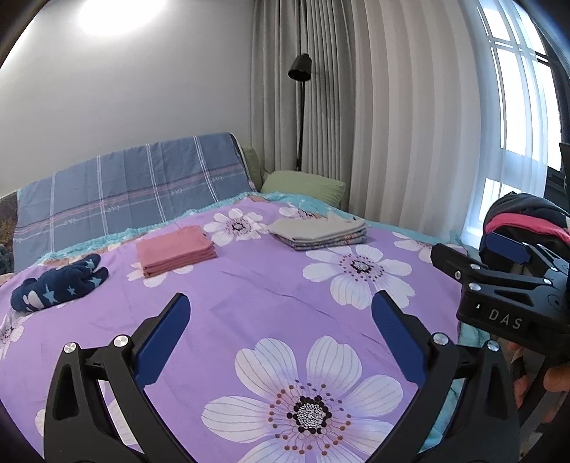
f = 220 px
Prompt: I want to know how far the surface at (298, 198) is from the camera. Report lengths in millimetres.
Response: Around 1015 mm

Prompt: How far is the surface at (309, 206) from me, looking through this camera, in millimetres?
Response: Around 948 mm

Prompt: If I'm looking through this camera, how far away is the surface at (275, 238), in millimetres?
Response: Around 635 mm

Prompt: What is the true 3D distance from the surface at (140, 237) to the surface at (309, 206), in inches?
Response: Around 28.8 in

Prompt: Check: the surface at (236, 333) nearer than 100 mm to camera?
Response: No

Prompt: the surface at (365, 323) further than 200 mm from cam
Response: Yes

